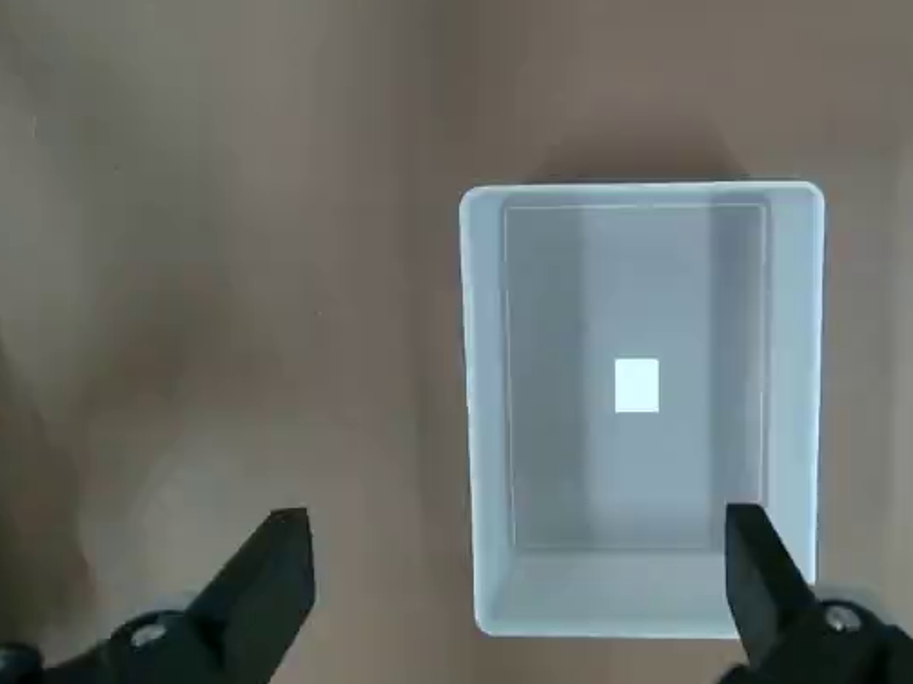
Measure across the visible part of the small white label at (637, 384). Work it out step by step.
Actual size ≈ 4.6 cm
Opposite edges: (637, 358), (637, 412)
Size in the image = 412 - 358 = 54 px
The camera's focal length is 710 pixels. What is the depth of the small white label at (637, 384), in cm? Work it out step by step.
Distance from the camera = focal length * actual size / size in the image = 710 * 4.6 / 54 = 60.5 cm
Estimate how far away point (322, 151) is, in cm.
57.4
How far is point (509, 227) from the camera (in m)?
0.571
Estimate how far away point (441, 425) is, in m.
0.591
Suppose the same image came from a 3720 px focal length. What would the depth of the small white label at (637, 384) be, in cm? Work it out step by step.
Distance from the camera = focal length * actual size / size in the image = 3720 * 4.6 / 54 = 316.9 cm
